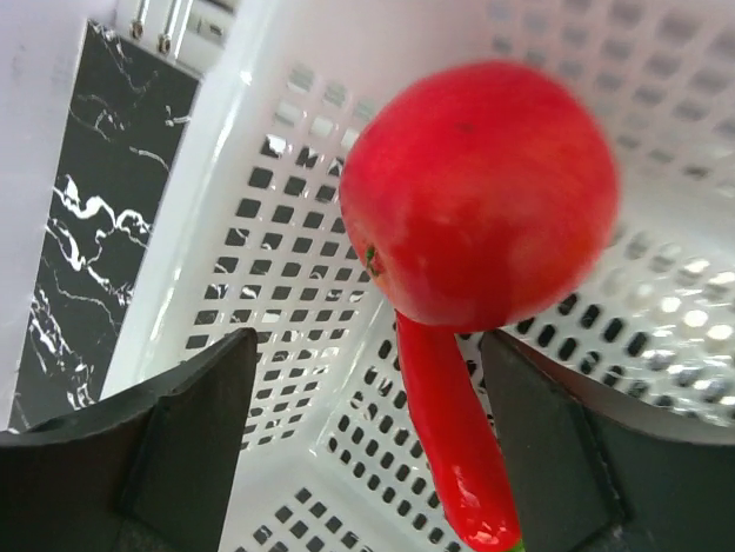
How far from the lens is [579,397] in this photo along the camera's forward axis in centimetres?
8.8

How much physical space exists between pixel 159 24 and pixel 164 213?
0.207 meters

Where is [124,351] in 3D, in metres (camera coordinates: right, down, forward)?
(-0.086, 0.027, 0.163)

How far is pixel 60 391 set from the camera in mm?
377

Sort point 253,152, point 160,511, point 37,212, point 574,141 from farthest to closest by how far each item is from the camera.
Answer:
point 37,212 → point 253,152 → point 574,141 → point 160,511

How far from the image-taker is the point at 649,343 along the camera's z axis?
16.6cm

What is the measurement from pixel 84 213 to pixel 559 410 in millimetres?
352

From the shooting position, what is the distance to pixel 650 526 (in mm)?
62

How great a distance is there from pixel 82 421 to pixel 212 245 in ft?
0.262

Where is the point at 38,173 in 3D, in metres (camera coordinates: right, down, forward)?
(-0.240, -0.074, 0.335)

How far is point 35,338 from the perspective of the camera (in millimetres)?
387

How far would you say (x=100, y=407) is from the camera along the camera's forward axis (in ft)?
0.282

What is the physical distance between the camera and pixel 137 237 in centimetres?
30.7

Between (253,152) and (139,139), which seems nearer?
(253,152)

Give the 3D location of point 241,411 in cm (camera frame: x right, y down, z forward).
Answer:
(-3.6, 3.9, 13.2)

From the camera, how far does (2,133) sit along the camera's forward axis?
1.005ft

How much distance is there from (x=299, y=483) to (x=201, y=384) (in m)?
0.160

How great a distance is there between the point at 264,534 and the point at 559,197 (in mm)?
198

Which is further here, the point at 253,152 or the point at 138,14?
the point at 138,14

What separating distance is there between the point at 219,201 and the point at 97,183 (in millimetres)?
234

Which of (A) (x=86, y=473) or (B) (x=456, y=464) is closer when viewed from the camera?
(A) (x=86, y=473)

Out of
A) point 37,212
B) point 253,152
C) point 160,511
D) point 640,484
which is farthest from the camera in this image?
point 37,212

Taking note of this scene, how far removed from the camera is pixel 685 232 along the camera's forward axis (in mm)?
158
